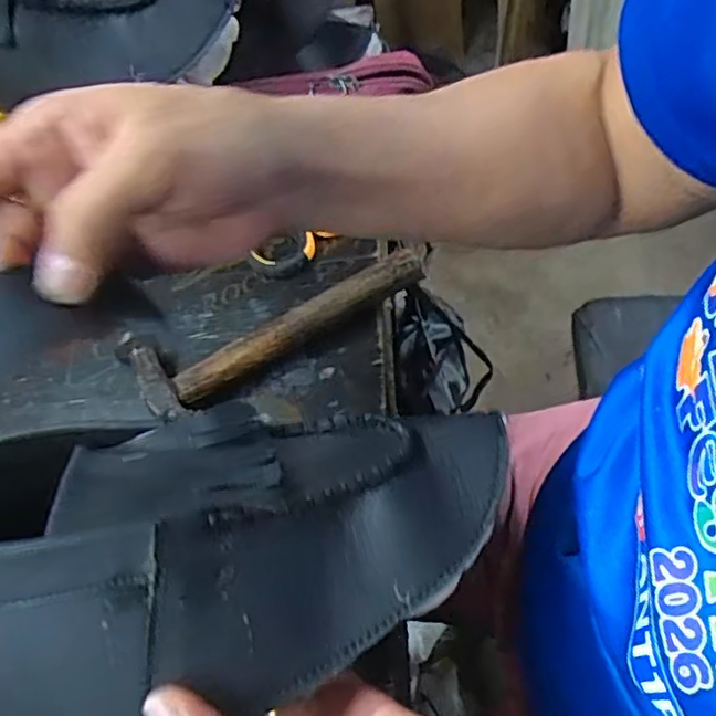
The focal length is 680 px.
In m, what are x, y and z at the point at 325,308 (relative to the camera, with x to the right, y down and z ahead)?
(-0.020, -0.029, 0.416)

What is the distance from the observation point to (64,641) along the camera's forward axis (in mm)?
207

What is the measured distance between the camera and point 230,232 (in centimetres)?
27.1

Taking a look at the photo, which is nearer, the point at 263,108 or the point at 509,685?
the point at 263,108

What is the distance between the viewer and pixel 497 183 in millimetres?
326

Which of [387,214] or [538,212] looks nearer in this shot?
[387,214]

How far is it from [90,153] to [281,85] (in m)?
0.28

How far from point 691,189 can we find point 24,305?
29.5 centimetres

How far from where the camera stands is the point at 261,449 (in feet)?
0.93

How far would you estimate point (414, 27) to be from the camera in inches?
70.35

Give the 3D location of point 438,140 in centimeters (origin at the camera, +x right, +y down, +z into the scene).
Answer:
(3.6, -9.6, 31.3)

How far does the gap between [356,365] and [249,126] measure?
0.19 metres

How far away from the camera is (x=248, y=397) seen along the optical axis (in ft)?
1.36

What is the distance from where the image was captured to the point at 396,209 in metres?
0.31

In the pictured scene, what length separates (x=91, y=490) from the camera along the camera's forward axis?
0.25 meters

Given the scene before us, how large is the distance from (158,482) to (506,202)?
204 mm

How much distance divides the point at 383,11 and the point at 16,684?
5.904 ft

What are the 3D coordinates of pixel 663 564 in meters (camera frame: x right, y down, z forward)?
(0.110, 0.074, 0.238)

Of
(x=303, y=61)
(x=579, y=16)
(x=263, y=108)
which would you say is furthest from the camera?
(x=579, y=16)

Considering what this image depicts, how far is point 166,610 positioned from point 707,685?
177mm

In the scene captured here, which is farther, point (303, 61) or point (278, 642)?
point (303, 61)

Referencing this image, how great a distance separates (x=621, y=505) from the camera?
11.06 inches

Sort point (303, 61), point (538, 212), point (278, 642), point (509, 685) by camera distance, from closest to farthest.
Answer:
point (278, 642) < point (538, 212) < point (509, 685) < point (303, 61)
